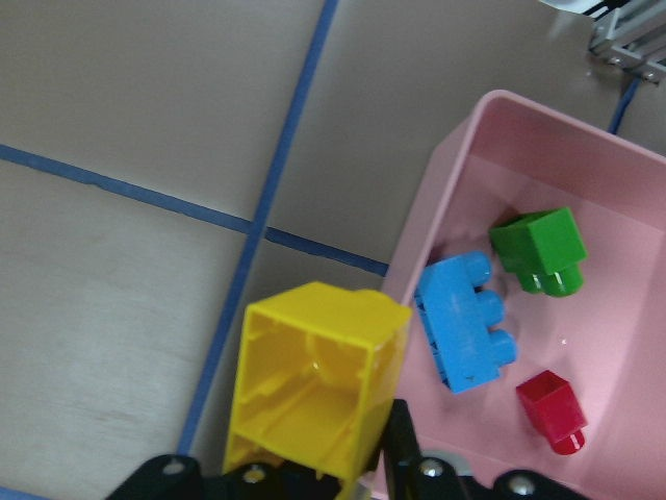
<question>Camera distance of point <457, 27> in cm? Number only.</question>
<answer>37.8</answer>
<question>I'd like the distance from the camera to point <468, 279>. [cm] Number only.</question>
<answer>34.7</answer>
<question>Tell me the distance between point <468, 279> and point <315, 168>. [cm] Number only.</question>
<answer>14.1</answer>
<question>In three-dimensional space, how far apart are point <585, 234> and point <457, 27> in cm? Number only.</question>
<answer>19.5</answer>
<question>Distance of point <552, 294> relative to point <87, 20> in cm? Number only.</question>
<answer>38.7</answer>
